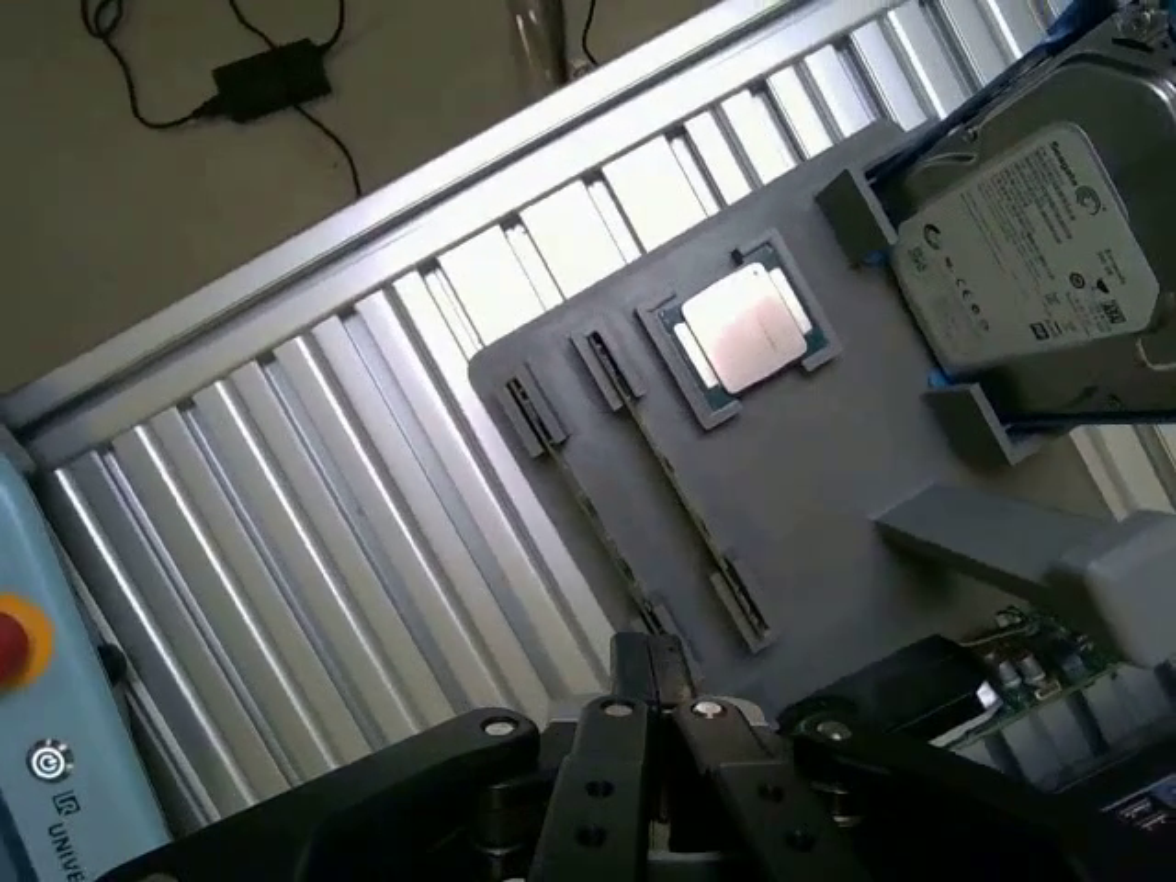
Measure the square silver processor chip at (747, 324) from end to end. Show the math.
Actual span: about 4.1 cm
Endpoints: (723, 280), (774, 371)
Apparent span = sqrt((774 - 723)^2 + (371 - 280)^2) = 104 px
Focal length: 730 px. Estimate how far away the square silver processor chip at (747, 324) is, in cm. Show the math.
Distance = focal length * actual span / apparent span = 730 * 4.1 / 104 = 28.8 cm
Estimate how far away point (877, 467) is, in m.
0.301
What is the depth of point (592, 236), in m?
0.307
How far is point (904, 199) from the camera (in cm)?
25.9
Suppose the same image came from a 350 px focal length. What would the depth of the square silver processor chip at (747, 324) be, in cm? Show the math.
Distance = focal length * actual span / apparent span = 350 * 4.1 / 104 = 13.8 cm
